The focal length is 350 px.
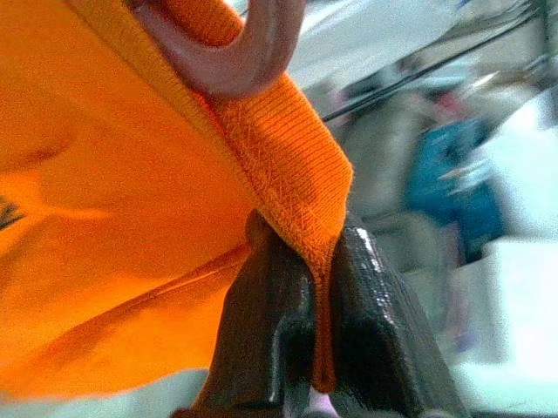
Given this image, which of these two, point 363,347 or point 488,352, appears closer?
point 363,347

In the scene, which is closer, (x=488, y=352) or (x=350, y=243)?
(x=350, y=243)

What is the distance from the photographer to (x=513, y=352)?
82.7 cm

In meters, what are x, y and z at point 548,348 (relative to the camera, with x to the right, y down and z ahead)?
(0.621, 0.330, 0.810)

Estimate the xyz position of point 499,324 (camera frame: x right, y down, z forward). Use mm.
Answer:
(553, 299, 880)

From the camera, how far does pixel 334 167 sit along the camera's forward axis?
0.06 meters

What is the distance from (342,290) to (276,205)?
0.02 metres

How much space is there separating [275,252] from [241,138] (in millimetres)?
22

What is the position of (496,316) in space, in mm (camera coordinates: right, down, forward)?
(557, 285, 898)

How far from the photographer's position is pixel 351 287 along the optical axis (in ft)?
0.20

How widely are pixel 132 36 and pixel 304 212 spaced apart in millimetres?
42

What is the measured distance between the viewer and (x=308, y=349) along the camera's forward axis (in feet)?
0.20

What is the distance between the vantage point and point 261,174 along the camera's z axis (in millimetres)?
64

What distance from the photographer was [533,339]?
82.9 cm

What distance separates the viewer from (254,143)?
0.06 metres

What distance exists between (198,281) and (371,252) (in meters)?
0.07

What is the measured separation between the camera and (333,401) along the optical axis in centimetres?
6.7

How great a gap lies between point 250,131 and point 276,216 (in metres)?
0.02

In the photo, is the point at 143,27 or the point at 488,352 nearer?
the point at 143,27

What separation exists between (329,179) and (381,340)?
0.03 metres

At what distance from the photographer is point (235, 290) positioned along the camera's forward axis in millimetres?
62
